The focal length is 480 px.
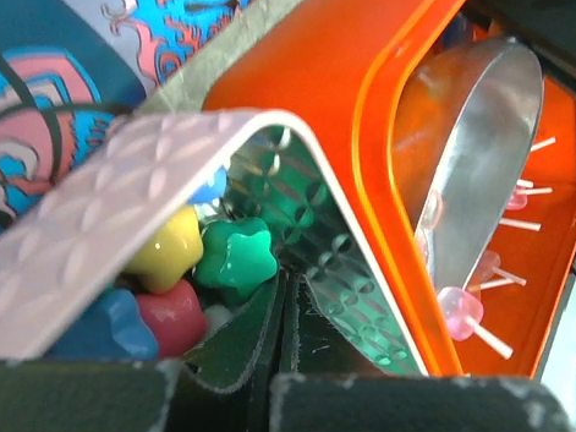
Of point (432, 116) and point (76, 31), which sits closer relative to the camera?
point (76, 31)

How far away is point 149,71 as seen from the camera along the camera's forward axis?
110 millimetres

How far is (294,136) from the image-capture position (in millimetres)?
91

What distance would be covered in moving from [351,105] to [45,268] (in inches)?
2.51

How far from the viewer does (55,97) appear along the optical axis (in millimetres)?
98

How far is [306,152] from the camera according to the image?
93mm

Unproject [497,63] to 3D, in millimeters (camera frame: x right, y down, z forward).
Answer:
(75, -55, 168)

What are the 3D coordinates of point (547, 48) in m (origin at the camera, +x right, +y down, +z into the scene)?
(0.093, -0.060, 0.168)

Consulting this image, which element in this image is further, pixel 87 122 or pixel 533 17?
pixel 533 17

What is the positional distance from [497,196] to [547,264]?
7.6cm

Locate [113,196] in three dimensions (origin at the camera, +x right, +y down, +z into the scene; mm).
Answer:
(-30, -3, 82)

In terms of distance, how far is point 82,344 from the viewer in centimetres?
8.9

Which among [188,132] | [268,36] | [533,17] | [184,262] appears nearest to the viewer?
[188,132]

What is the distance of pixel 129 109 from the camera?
0.107 m

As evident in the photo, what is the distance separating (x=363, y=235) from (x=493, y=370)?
5.92 inches

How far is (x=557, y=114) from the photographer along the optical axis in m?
0.260

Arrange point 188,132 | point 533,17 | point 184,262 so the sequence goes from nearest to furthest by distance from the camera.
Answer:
point 188,132
point 184,262
point 533,17

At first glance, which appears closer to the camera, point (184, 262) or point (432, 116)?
point (184, 262)

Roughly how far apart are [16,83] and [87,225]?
37 millimetres

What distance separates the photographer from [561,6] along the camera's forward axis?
0.165 m

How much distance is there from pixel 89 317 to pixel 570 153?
275mm

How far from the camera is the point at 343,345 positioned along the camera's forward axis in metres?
0.088
